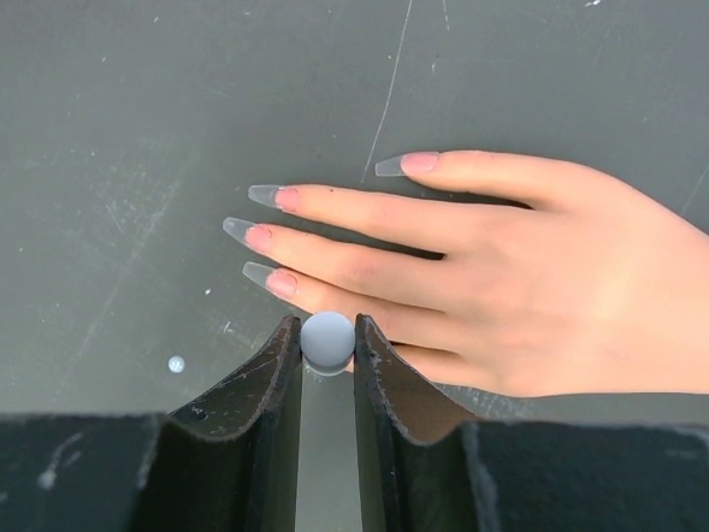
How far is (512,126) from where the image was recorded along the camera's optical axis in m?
0.193

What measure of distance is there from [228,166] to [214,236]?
2.9cm

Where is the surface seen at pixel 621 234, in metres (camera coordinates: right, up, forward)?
(0.088, 0.011, 0.156)

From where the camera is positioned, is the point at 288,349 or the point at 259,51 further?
the point at 259,51

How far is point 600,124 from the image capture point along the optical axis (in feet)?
0.631

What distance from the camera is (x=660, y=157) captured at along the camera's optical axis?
191 millimetres

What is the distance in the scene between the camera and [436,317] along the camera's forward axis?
6.66 inches

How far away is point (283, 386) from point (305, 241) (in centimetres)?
9.6

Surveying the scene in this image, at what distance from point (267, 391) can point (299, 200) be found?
108mm

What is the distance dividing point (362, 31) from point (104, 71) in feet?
0.365

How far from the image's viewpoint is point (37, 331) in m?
0.193

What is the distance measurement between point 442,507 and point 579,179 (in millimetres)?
155

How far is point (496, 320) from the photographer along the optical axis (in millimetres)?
161

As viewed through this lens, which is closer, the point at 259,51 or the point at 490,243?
the point at 490,243

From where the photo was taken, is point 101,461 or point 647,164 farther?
point 647,164

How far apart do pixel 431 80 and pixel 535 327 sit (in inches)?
4.23

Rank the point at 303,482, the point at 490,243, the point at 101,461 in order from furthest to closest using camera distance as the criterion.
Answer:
the point at 303,482
the point at 490,243
the point at 101,461

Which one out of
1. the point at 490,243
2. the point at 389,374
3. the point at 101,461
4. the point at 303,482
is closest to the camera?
the point at 101,461

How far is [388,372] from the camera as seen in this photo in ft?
0.321

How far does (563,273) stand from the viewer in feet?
0.509

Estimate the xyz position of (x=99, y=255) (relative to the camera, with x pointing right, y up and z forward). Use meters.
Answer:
(-0.107, 0.004, 0.193)

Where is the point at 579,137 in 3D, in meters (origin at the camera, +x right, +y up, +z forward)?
(0.091, 0.052, 0.192)

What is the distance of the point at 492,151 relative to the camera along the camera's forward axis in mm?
192
